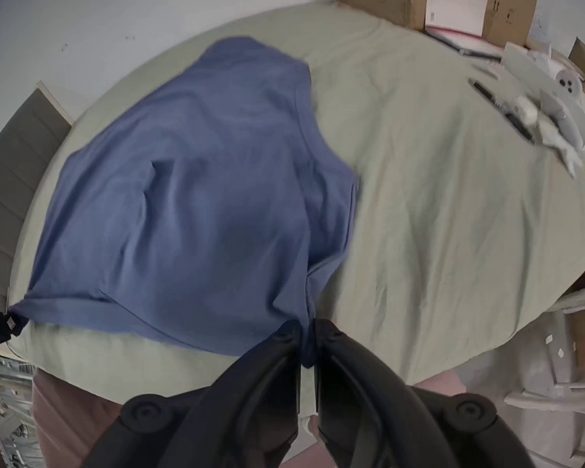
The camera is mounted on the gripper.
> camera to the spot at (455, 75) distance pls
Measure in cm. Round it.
The depth is 22 centimetres.
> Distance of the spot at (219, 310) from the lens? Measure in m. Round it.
That's 0.15 metres.
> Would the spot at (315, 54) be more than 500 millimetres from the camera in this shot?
Nope.
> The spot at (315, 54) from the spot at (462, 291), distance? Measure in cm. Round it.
roughly 39 centimetres
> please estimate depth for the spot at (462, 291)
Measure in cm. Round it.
Somewhere near 12 centimetres.
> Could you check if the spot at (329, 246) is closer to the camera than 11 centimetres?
Nope.
